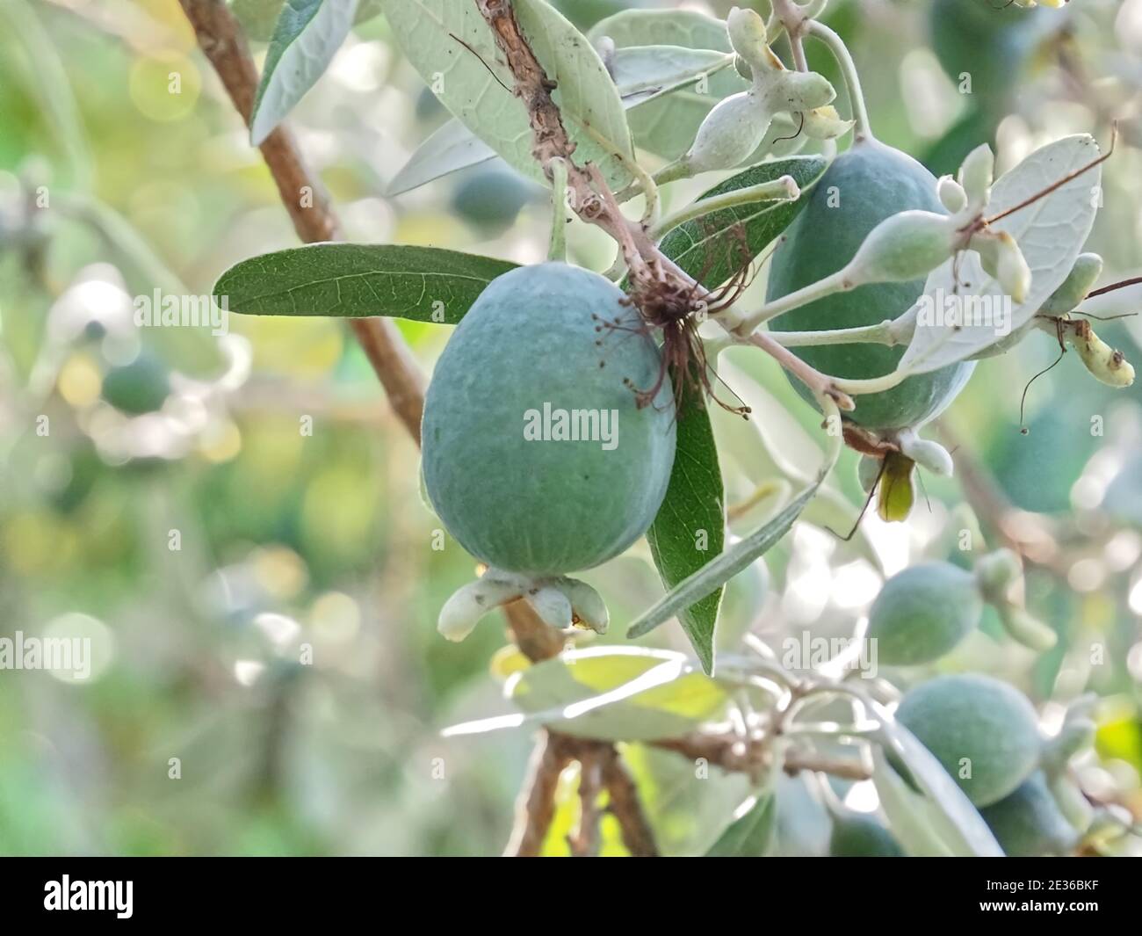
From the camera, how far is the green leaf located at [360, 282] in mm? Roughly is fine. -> 322mm or so.
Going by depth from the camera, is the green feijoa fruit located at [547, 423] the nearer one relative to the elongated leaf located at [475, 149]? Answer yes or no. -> Yes
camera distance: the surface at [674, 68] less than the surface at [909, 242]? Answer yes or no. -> No
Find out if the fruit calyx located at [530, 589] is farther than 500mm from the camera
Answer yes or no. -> No
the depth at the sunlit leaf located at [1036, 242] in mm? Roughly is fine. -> 298mm or so.
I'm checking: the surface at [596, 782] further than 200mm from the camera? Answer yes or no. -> Yes
